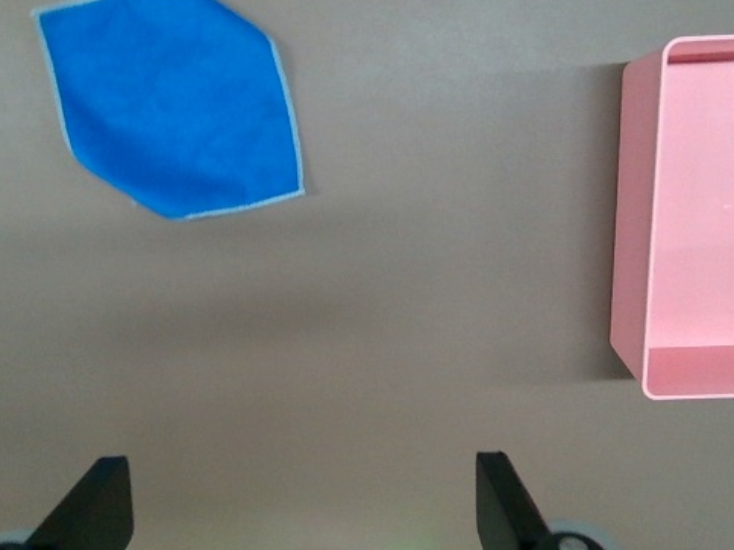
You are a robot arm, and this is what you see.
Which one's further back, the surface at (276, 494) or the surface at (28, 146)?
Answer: The surface at (276, 494)
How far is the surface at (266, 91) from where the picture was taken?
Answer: Roughly 22.7 inches
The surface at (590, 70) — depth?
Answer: Roughly 22.5 inches
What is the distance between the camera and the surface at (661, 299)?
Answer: Roughly 24.7 inches
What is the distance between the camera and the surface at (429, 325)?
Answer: Roughly 25.3 inches
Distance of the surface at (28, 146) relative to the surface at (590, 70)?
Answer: Roughly 22.8 inches
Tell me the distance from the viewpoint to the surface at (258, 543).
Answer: Roughly 28.2 inches
